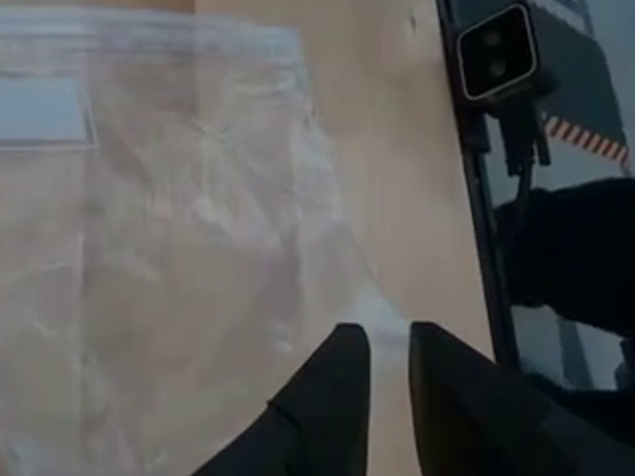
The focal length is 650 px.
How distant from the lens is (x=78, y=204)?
205 millimetres

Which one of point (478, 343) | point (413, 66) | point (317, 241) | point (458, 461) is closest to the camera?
point (458, 461)

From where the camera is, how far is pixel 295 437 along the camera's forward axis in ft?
0.220

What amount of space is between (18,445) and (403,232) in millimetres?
184

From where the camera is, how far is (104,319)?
0.200 m

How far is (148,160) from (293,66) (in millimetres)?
91

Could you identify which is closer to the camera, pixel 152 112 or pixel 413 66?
pixel 152 112

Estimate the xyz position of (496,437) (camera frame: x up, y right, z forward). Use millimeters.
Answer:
(-21, 19, 68)

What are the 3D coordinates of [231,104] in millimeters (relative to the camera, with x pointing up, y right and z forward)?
(53, -34, 257)

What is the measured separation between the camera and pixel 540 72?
32.9 centimetres

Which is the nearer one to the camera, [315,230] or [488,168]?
[315,230]

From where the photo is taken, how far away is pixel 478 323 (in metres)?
0.318

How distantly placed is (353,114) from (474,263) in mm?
100

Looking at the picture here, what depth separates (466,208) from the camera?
1.108ft

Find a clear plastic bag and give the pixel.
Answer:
(98, 222)

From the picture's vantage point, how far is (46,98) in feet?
0.683

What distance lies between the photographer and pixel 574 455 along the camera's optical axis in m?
0.063

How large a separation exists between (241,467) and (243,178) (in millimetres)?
195
